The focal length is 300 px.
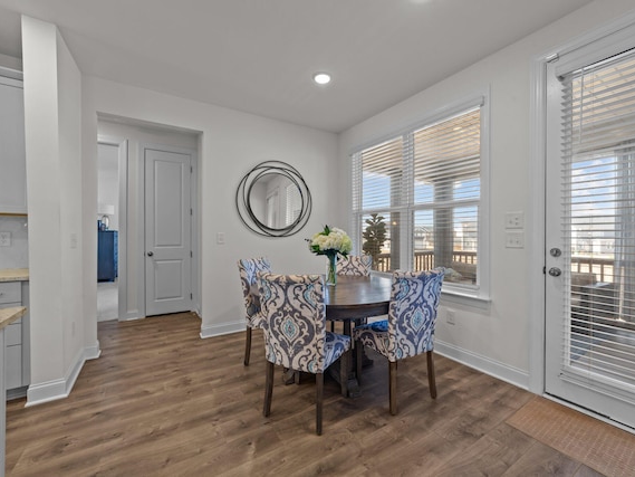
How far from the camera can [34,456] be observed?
5.19 ft

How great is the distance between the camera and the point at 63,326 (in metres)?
2.18

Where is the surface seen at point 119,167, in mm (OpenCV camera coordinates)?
(-2645, -956, 4038)

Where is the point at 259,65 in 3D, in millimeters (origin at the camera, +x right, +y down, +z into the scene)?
(-516, -1537, 2673)

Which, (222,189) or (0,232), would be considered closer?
(0,232)

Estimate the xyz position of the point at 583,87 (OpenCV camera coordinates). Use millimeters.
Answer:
(1763, -1000, 1984)

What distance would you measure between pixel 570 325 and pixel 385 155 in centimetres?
245

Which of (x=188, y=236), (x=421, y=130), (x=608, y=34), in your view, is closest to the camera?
(x=608, y=34)

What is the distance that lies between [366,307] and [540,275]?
4.40ft

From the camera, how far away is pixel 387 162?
3.63 m

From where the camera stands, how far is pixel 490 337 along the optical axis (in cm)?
250

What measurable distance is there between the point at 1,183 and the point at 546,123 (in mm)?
3912

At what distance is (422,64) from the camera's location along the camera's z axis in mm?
2628

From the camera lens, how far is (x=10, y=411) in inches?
77.6

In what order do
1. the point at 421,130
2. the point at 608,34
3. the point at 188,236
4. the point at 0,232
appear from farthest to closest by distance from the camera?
the point at 188,236
the point at 421,130
the point at 0,232
the point at 608,34

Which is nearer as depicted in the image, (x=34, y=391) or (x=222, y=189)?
(x=34, y=391)

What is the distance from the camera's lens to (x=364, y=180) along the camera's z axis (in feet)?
13.2

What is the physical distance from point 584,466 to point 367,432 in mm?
1086

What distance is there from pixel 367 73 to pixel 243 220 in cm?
211

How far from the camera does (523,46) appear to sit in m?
2.27

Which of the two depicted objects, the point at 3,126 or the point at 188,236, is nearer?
the point at 3,126

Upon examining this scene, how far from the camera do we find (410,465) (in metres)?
1.53

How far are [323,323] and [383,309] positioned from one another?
0.46 m
